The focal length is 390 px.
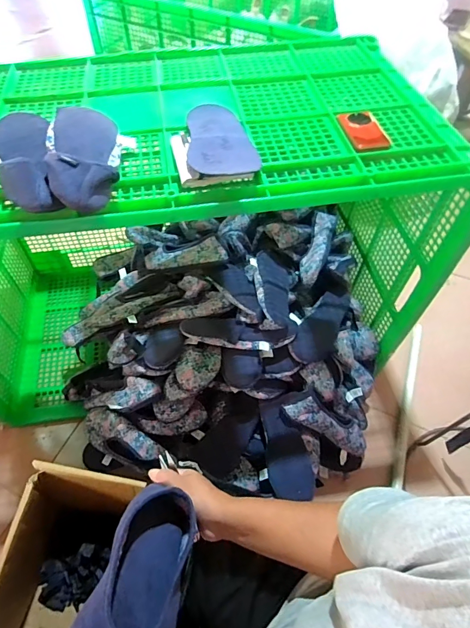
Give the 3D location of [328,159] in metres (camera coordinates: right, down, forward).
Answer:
(0.152, -0.253, 0.662)

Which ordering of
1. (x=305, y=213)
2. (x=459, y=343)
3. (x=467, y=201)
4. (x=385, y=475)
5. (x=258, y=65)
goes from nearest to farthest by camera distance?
(x=467, y=201) < (x=258, y=65) < (x=385, y=475) < (x=305, y=213) < (x=459, y=343)

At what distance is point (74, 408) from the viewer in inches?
42.17

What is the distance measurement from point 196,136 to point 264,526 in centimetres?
59.9

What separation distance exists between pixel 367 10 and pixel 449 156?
32.65 inches

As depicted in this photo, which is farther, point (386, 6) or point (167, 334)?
point (386, 6)

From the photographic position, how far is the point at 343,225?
3.941 ft

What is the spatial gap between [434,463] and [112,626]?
2.928 ft

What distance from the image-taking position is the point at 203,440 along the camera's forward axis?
909mm

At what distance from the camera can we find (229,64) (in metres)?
0.872

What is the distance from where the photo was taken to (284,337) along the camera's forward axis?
895 mm

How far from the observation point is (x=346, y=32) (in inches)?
48.79

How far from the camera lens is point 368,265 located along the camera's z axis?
3.469ft

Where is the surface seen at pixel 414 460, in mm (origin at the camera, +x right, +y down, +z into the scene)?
(452, 372, 1000)

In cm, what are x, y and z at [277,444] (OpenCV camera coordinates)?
(9.3, 28.9, 86.2)

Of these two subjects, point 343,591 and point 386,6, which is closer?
point 343,591

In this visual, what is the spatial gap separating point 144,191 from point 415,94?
0.558 meters

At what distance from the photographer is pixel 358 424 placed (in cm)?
98.8

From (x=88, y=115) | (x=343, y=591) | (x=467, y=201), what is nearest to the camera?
(x=343, y=591)

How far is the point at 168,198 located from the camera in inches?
22.54

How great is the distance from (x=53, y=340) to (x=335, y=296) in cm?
83.8

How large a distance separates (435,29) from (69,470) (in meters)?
1.486

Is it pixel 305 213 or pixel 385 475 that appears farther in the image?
pixel 305 213
